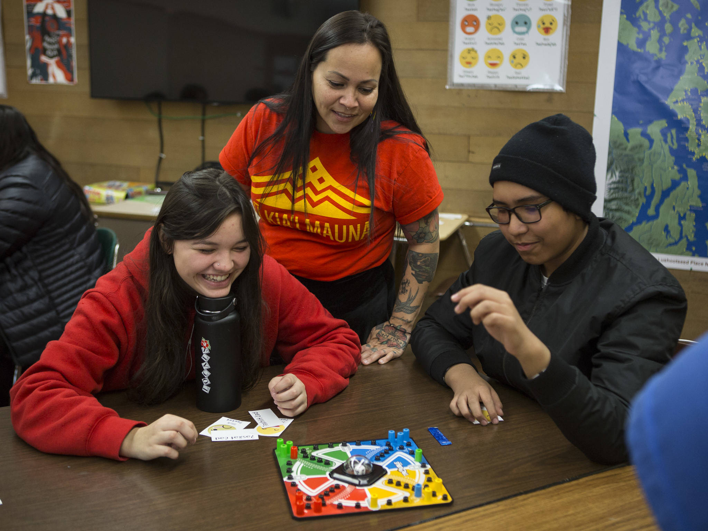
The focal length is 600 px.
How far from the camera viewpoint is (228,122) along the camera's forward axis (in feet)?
11.4

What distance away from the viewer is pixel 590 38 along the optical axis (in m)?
2.84

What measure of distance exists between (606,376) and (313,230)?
79 cm

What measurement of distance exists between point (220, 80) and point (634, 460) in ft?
11.0

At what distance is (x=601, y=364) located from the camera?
1.08 meters

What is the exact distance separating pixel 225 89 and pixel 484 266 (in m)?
2.41

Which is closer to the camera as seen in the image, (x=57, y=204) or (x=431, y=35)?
(x=57, y=204)

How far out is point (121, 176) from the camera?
3.79 metres

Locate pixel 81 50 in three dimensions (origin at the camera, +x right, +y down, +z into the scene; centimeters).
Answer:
(-165, -130, 365)

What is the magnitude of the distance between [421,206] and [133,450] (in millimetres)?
902

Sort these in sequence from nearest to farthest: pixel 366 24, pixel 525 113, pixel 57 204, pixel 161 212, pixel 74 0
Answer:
pixel 161 212 → pixel 366 24 → pixel 57 204 → pixel 525 113 → pixel 74 0

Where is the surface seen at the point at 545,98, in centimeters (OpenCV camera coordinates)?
(94, -82, 295)

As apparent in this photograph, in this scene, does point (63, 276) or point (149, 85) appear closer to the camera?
point (63, 276)

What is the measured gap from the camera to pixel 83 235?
6.92 ft

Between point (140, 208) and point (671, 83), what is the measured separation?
266 centimetres

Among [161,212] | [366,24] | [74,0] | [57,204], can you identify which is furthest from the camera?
[74,0]

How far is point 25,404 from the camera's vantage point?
100 cm

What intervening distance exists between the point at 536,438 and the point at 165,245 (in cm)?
79

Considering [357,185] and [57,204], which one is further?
[57,204]

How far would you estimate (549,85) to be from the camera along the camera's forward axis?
2928 mm

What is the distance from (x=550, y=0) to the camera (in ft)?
9.36

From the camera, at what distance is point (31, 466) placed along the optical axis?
36.9 inches

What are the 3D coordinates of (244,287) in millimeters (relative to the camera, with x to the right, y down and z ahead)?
(-221, 44, 1218)
